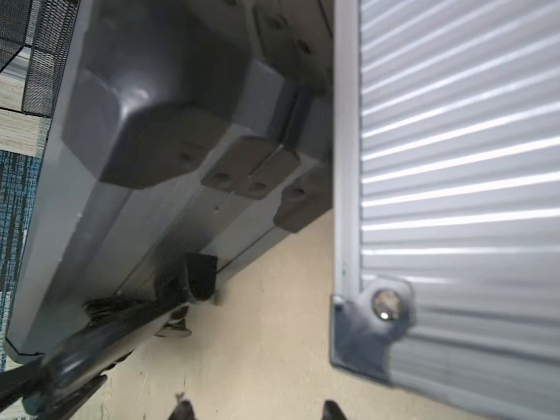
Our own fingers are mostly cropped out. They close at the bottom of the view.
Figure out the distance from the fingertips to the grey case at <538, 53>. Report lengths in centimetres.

9.9

